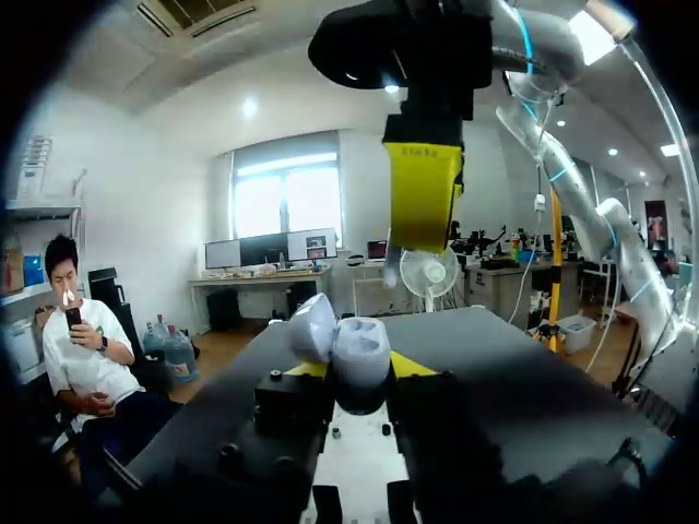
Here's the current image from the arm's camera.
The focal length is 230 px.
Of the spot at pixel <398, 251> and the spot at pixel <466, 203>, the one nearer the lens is the spot at pixel <398, 251>.
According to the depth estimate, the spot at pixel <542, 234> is 2.51 meters from the camera.
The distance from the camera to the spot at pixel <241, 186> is 2.89 meters.
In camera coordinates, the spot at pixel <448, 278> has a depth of 1.19 meters.
